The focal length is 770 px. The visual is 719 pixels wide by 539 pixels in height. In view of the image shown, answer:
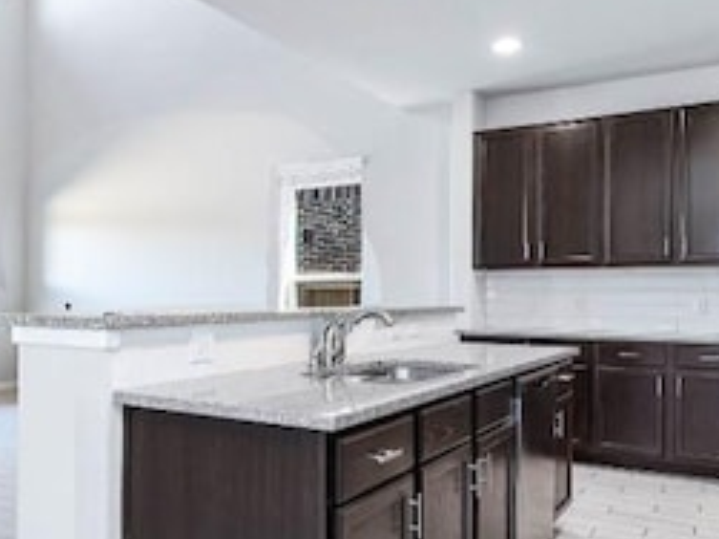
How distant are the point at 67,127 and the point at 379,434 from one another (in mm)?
7936

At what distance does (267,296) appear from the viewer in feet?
24.6

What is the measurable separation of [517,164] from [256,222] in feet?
9.10

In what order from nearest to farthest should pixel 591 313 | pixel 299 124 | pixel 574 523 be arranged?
1. pixel 574 523
2. pixel 591 313
3. pixel 299 124

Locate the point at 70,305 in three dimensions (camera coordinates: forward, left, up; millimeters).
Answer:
(8721, 3416, -431)

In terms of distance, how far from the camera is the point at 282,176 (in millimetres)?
7491

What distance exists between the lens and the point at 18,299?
354 inches

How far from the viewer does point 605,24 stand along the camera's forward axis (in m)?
4.68

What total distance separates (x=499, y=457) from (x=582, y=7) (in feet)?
8.78

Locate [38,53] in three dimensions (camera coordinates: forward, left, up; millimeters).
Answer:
(9005, 3875, 2572)

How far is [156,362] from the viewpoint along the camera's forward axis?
2.14 metres

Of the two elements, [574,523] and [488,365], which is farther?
[574,523]

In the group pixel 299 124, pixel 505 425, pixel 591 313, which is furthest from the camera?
pixel 299 124

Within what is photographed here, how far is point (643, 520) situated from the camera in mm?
4158

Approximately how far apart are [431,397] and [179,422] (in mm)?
727

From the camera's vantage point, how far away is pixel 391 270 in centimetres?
681

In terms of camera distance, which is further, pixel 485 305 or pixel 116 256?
pixel 116 256

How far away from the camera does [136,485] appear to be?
1.98 meters

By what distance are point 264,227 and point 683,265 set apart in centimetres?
377

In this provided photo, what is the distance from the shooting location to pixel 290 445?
5.75 ft

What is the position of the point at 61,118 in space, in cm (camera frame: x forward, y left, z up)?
(881, 352, 175)

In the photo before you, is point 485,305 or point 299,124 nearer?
point 485,305

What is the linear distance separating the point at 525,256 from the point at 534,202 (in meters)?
0.40
